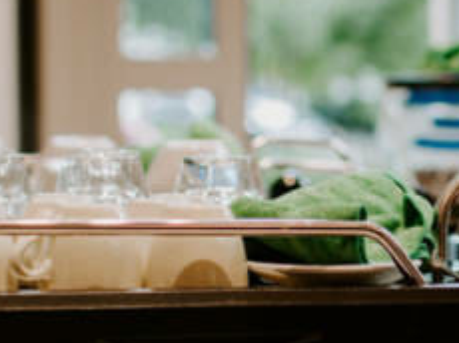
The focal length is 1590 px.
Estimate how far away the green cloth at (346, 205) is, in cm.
121.7
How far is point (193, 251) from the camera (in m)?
1.13
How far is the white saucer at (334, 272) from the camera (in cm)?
108.2
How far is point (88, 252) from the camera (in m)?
1.13
